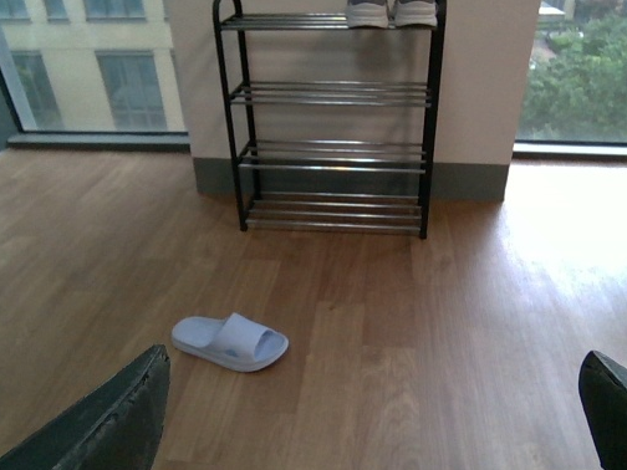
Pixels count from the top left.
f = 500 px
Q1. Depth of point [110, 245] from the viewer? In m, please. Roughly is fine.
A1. about 1.20m

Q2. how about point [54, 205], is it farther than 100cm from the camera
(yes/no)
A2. yes

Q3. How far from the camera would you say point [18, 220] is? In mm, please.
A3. about 1324mm

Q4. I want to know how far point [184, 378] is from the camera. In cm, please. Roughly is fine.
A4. about 83cm

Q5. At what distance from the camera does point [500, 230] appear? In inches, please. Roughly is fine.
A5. about 48in

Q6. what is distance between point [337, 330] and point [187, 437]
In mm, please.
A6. about 322mm

